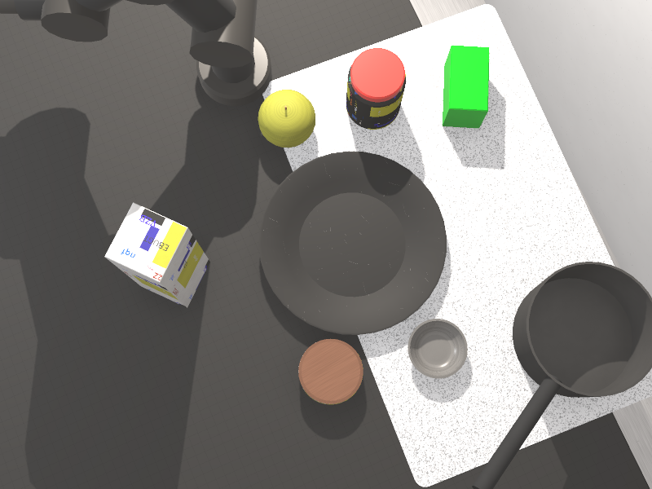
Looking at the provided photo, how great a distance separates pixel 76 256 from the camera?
3.993ft

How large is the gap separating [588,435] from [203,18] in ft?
2.398

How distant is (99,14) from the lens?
3.475ft

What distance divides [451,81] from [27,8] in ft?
1.814

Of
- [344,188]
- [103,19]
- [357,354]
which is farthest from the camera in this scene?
[344,188]

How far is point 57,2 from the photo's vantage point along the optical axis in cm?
104.2

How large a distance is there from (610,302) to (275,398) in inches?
18.63

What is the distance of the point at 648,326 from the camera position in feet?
3.733

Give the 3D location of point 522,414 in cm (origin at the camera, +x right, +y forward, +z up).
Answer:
(24.0, 107.7, -20.8)

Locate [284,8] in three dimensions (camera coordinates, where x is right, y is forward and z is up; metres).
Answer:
(-0.061, 1.296, 0.348)

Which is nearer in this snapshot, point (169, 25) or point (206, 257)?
point (206, 257)

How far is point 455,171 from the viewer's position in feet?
4.084

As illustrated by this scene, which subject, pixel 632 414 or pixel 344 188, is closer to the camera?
pixel 344 188

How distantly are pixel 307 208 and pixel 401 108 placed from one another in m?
0.200

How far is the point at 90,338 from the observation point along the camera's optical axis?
119.3cm

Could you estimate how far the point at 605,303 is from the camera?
120.2 cm

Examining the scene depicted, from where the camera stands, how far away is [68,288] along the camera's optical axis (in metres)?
1.208
